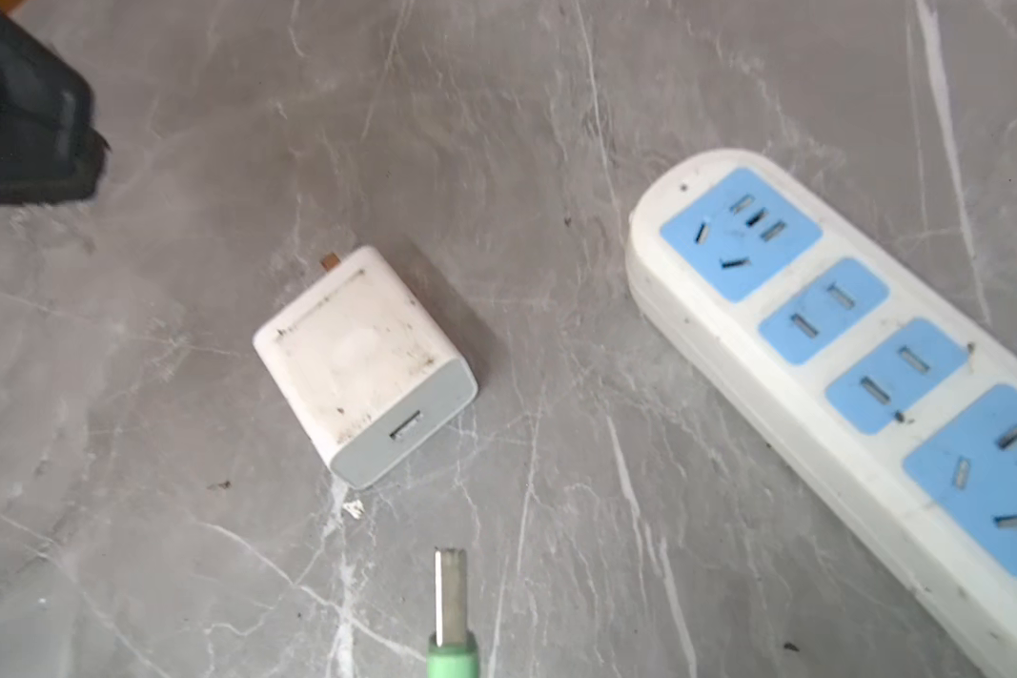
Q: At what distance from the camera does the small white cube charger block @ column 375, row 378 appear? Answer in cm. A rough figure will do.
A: 20 cm
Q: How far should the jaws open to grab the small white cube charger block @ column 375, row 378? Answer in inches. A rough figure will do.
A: 2 in
